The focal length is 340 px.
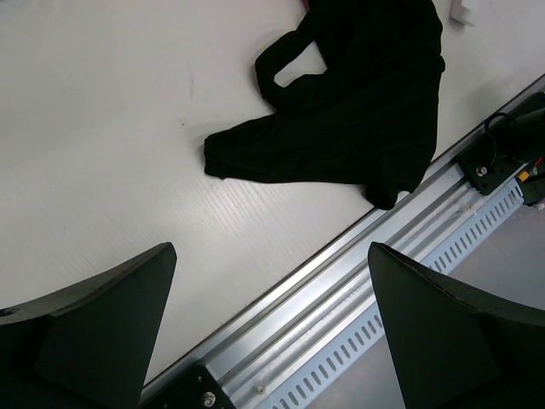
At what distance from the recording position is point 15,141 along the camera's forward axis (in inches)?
12.46

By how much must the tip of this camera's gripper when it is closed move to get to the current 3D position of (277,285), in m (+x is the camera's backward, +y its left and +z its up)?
(-0.227, -0.005, -0.067)

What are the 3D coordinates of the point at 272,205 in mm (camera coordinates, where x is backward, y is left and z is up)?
(-382, 2, 5)

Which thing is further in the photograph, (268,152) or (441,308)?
(268,152)

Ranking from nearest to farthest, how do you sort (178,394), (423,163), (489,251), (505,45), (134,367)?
(134,367) < (178,394) < (423,163) < (489,251) < (505,45)

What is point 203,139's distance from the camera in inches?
14.41

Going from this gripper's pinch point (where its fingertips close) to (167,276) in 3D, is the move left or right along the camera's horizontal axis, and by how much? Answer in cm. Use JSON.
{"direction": "left", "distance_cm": 4.3}

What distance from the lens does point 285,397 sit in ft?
1.20

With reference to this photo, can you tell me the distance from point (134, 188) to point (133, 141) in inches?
1.97

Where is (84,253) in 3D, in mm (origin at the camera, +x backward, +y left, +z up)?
(-325, 186, -43)

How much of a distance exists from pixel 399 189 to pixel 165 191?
27.3 cm

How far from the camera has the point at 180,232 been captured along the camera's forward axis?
35.1 centimetres

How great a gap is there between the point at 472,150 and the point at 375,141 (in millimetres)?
160

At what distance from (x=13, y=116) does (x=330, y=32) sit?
13.83 inches

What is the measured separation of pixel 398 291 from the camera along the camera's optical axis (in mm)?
114

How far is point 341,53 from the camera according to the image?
399 millimetres

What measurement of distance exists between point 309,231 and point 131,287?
29.9cm

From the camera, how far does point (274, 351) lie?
14.40 inches

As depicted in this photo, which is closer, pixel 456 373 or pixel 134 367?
pixel 456 373

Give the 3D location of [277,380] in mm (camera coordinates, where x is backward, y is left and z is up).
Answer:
(-363, -3, -187)

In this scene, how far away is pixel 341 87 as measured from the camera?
1.281ft

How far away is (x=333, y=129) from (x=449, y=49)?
0.24m

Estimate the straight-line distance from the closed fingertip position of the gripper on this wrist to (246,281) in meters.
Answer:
0.23

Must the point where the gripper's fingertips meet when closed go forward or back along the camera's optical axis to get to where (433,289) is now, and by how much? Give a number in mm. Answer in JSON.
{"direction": "back", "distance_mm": 59}

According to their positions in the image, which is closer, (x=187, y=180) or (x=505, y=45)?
(x=187, y=180)

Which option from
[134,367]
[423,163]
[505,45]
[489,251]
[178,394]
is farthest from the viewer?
[505,45]

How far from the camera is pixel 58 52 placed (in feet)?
1.09
